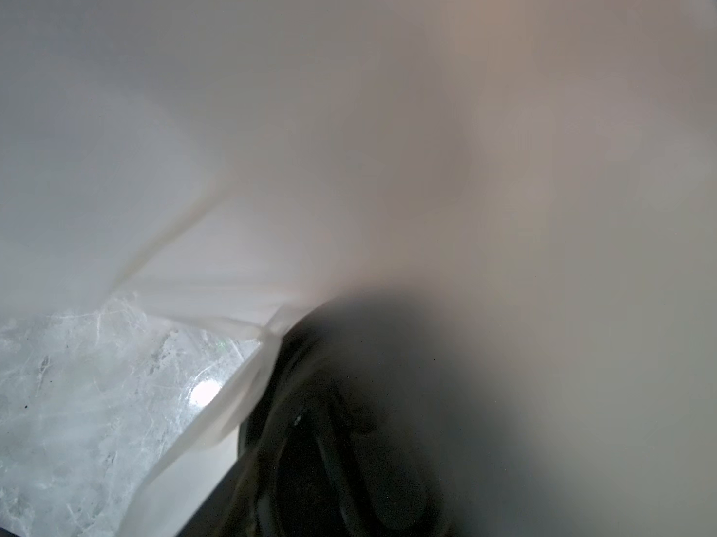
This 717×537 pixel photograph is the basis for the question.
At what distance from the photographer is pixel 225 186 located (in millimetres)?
268

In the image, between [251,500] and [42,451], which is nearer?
[251,500]

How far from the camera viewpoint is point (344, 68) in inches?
10.65

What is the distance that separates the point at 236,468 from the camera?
0.281 feet

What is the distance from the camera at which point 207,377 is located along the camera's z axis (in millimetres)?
266

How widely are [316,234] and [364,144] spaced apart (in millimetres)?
79

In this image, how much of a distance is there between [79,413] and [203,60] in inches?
10.92

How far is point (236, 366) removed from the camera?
266 mm

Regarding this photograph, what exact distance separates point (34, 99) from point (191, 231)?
155 mm

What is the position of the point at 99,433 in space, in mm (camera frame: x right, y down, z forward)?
(-201, 120, 265)

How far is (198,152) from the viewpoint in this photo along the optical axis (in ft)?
0.883

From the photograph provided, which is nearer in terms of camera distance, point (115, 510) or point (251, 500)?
point (251, 500)

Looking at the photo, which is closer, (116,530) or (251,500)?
(251,500)

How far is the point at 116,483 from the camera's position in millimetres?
264

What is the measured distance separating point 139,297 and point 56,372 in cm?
8.2

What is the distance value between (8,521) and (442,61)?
479 mm

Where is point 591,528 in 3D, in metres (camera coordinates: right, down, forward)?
(0.195, 0.202, 0.262)

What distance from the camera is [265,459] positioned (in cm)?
9.8

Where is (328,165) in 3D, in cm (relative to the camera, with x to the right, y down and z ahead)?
(-2.4, -7.8, 26.8)

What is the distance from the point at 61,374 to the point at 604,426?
0.438 m

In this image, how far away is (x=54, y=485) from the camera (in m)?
0.265
